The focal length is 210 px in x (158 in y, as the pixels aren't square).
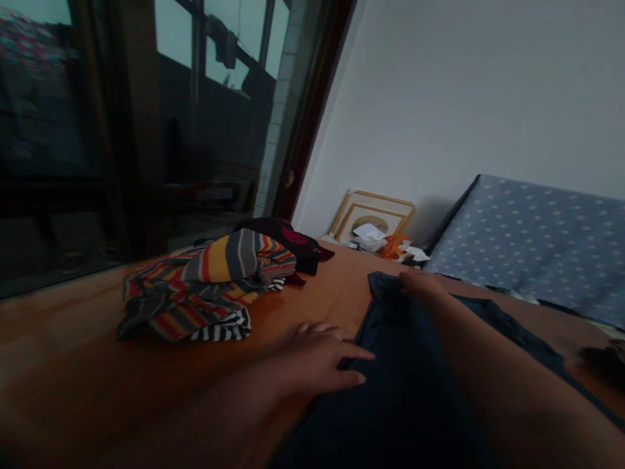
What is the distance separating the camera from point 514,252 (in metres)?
1.117

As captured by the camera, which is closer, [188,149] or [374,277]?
[374,277]

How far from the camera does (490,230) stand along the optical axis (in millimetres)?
1107

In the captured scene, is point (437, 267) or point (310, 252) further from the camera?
point (437, 267)

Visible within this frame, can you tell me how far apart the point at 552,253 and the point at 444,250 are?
0.505 metres

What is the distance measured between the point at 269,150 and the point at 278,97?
1.115 ft

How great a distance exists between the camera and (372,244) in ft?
4.382

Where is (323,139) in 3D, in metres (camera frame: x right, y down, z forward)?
(0.075, -0.832, 1.401)

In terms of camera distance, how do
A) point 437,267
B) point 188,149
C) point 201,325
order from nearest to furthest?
point 201,325 → point 437,267 → point 188,149

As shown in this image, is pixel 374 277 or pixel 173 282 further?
pixel 374 277

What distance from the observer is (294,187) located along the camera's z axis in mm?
1362

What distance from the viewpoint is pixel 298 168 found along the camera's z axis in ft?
4.187

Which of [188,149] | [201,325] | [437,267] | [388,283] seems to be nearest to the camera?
[201,325]

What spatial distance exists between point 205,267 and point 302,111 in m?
1.260

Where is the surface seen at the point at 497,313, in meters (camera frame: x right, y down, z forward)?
(0.495, 0.280, 0.540)

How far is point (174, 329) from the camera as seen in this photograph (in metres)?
0.277

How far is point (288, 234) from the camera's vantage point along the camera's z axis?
0.556 metres

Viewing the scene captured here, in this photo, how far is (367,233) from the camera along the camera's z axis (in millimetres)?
1402

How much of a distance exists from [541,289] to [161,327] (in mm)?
1772

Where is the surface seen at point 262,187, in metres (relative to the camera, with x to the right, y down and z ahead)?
(-0.341, -0.423, 1.441)

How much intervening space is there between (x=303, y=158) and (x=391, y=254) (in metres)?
0.914

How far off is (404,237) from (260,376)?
1305 millimetres

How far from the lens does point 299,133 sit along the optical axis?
3.918ft
